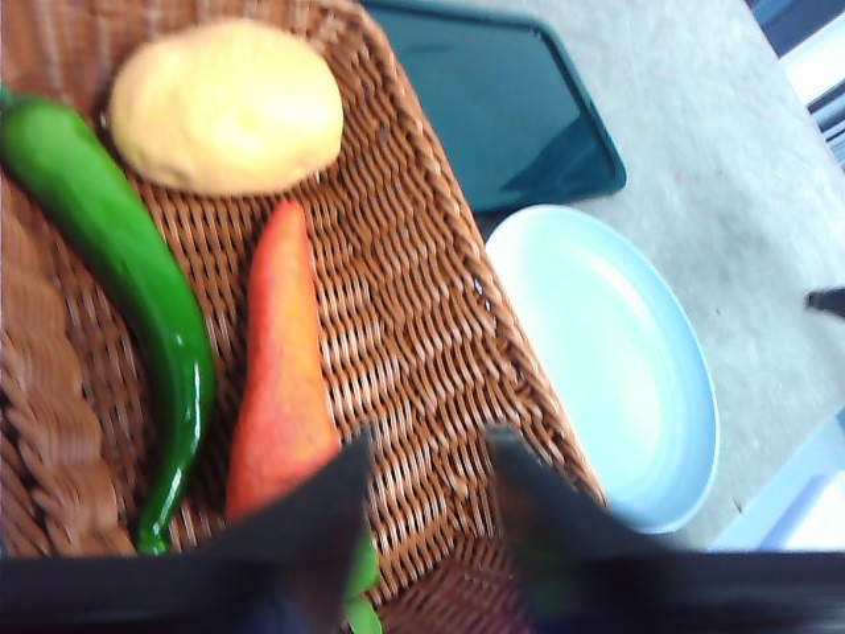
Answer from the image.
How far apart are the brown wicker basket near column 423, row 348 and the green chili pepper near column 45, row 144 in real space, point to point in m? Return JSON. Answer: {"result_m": 0.168}
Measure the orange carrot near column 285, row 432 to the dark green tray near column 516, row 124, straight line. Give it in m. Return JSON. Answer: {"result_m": 0.313}
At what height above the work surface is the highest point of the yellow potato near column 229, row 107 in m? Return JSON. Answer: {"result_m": 0.075}
